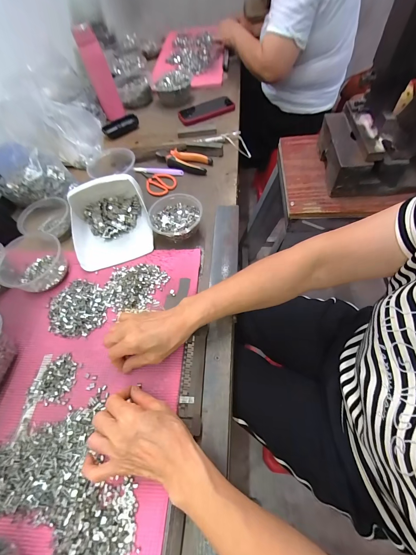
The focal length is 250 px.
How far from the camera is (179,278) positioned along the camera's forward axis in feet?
1.460

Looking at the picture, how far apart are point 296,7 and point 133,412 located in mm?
1089

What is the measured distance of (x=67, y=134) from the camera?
65.8 centimetres

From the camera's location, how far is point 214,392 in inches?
14.10

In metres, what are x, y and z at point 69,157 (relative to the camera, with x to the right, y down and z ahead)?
(-0.375, -0.326, 0.667)

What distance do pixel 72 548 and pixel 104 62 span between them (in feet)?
3.325

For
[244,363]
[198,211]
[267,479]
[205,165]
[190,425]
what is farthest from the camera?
[267,479]

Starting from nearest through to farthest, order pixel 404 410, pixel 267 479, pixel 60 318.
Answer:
pixel 404 410, pixel 60 318, pixel 267 479

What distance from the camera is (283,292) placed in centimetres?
36.3

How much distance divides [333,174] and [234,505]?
595mm

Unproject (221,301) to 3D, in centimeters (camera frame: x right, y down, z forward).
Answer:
(1.8, 3.3, 34.1)

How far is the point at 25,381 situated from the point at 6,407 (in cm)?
3.9

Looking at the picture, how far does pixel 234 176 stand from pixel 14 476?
0.646 m

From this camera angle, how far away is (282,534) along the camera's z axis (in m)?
0.242

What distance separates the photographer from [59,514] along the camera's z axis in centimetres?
28.7

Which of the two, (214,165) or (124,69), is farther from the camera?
(124,69)

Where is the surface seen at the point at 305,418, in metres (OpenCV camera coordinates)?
(0.184, 0.264, 0.461)

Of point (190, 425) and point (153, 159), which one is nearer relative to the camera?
point (190, 425)

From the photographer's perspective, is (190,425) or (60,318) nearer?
(190,425)

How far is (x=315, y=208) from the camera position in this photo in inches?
21.80

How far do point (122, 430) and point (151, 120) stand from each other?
79.5cm

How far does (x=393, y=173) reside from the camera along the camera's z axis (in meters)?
0.510

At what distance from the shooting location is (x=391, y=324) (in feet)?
0.880
